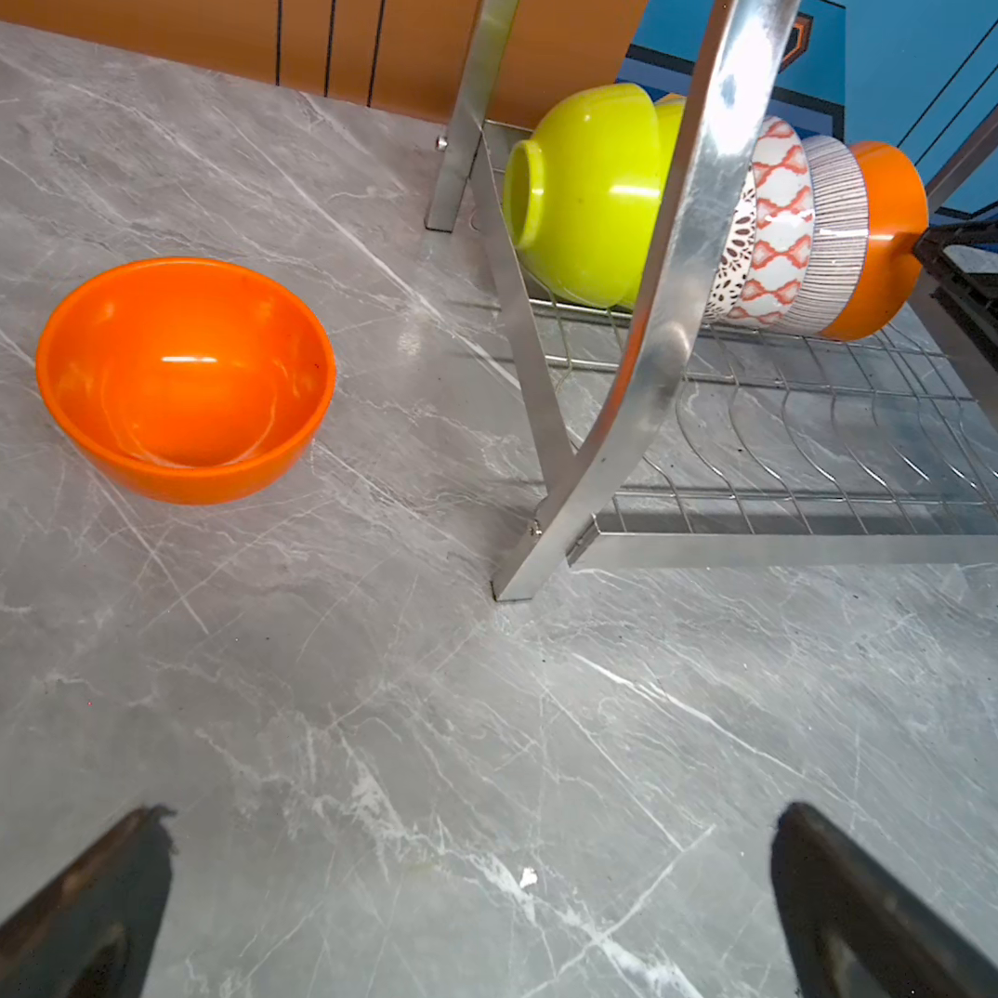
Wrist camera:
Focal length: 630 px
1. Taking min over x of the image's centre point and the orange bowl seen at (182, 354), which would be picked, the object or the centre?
The object.
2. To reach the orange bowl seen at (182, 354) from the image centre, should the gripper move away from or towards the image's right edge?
Away from.
